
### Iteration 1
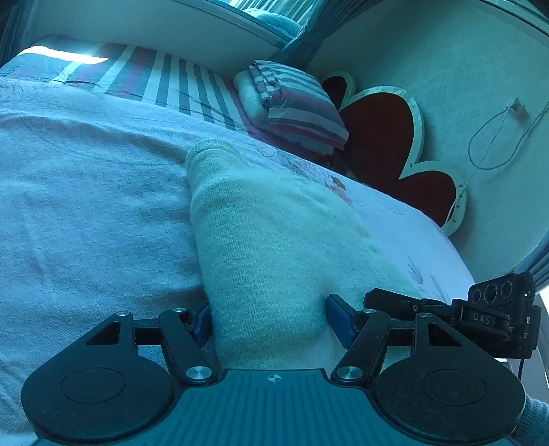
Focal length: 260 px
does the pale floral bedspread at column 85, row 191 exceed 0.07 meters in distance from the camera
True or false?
True.

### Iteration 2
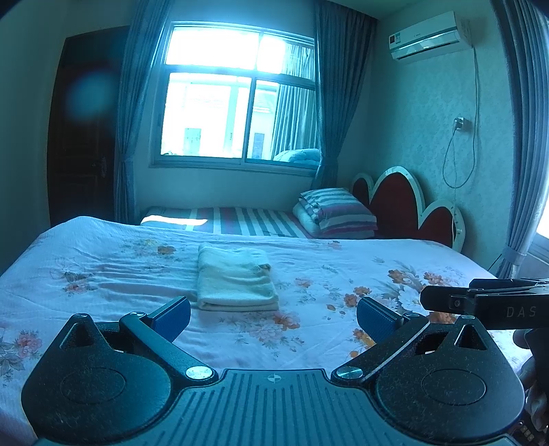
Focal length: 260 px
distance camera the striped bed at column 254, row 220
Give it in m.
2.177 meters.
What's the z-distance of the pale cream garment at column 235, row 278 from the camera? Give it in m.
0.627 meters.
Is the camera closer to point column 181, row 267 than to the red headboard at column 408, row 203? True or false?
True.
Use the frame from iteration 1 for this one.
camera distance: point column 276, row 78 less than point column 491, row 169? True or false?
False.
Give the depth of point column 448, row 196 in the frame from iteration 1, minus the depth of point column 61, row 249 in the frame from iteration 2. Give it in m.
0.427 meters.
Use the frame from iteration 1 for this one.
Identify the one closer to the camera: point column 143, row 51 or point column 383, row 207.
Point column 383, row 207.
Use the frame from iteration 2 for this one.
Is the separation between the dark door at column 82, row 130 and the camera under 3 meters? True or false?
True.
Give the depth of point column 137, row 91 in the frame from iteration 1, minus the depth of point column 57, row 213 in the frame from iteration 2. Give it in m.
-1.136 meters.
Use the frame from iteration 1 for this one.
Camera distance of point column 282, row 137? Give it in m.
1.224 meters.
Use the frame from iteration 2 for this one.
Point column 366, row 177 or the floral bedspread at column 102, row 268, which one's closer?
The floral bedspread at column 102, row 268.
